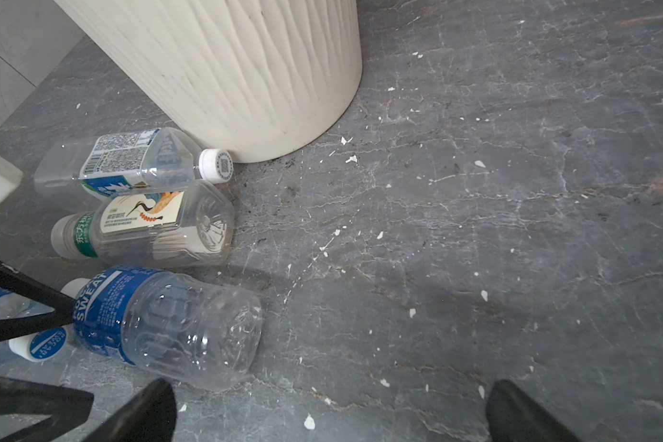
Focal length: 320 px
If the image were cropped to keep only x >= width / 2, would the white-capped bottle near [163, 228] be cut out?
Yes
Between saying the white-capped bottle near [163, 228] is on the photo's right and saying it is on the photo's left, which is the mistake, the first or the second?
The first
In top-left-origin pixel coordinates, would checking whether the y of the white-capped bottle near [163, 228] is below the y of the white cap near [214, 160] numerically return true?
No
